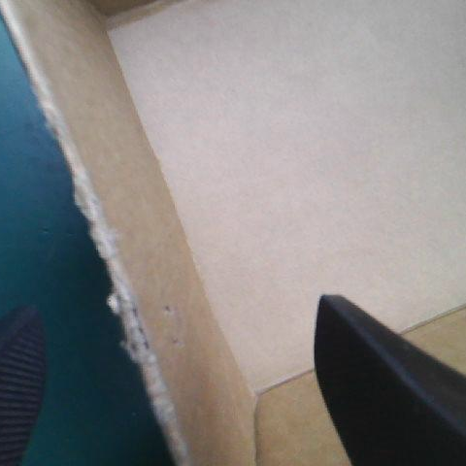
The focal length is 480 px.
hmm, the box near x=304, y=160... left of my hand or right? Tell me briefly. Going by the photo, right.
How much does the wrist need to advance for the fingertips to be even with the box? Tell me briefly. 10.6 cm.
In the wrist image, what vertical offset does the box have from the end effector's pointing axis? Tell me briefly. Looks like 1.6 cm up.
